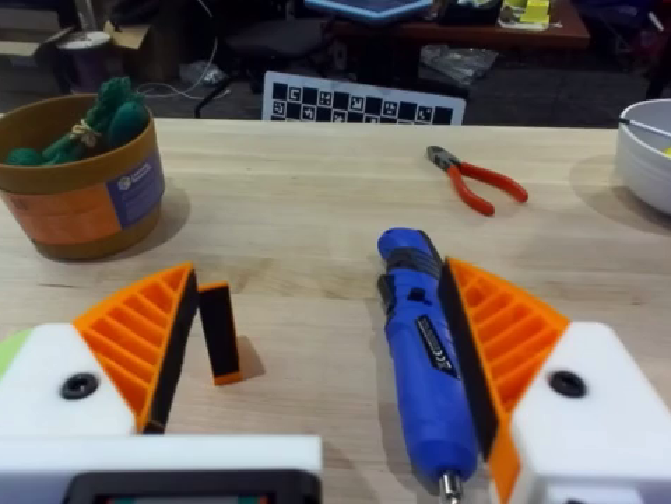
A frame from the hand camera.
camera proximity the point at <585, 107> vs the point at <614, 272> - the point at <614, 272>
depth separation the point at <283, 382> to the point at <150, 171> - 0.08 m
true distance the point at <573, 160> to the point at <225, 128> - 0.41 m
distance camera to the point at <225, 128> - 0.63 m
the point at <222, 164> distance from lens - 0.56 m
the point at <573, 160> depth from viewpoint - 0.58 m
